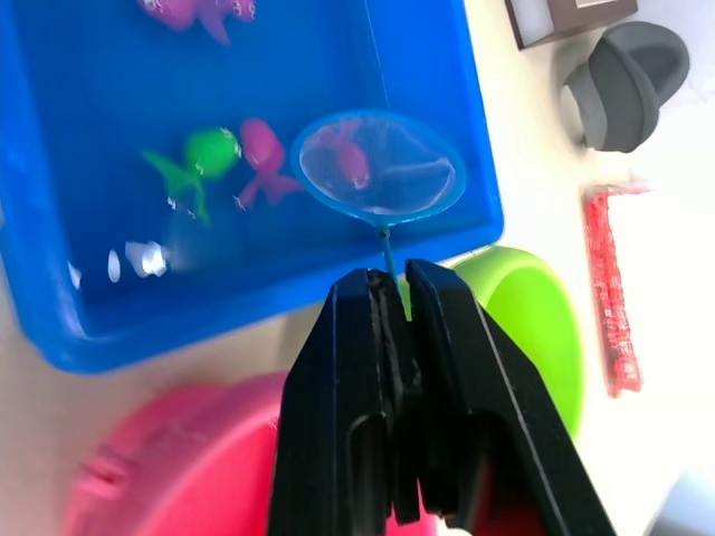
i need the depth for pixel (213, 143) Approx. 17.9 cm
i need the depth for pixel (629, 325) Approx. 47.5 cm
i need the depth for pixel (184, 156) Approx. 17.8 cm
